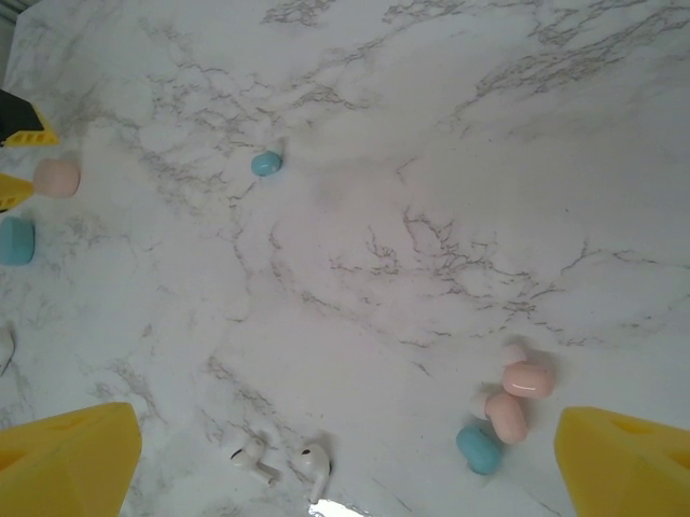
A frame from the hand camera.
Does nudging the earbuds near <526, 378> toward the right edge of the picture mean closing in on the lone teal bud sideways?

no

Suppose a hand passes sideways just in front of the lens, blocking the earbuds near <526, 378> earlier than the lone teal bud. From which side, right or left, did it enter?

right

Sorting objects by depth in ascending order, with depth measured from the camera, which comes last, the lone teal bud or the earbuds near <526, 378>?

the lone teal bud

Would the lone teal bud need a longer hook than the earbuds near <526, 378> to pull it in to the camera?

yes

